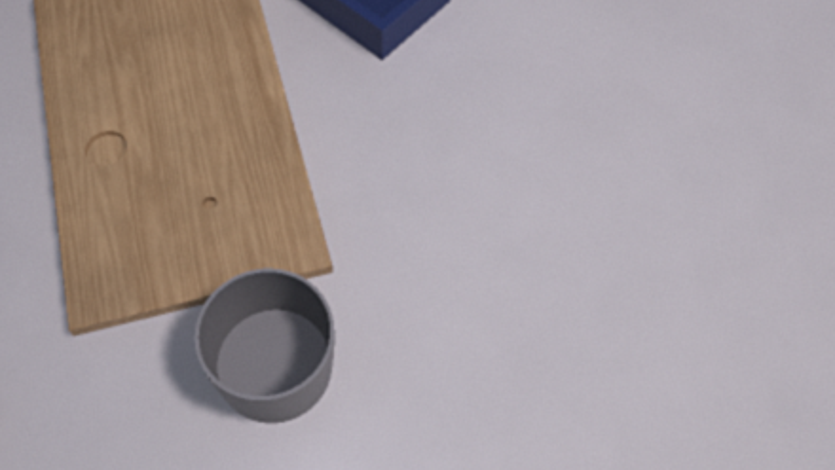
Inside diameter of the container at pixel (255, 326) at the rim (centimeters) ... 6
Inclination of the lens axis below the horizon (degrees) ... 63
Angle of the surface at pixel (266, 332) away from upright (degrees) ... 90
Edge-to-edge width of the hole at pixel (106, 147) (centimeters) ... 2
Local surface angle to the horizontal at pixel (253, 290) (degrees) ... 87
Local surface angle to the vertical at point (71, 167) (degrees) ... 90
